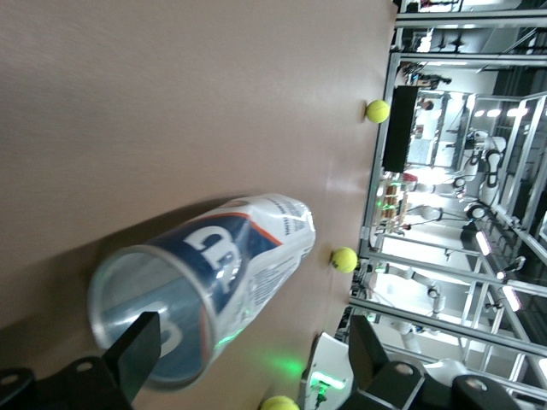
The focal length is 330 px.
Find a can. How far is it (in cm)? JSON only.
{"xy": [208, 273], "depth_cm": 17.8}
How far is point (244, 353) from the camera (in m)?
0.397
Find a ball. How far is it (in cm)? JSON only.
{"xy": [379, 108], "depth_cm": 98.0}
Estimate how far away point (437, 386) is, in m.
0.104
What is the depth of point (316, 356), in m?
0.827
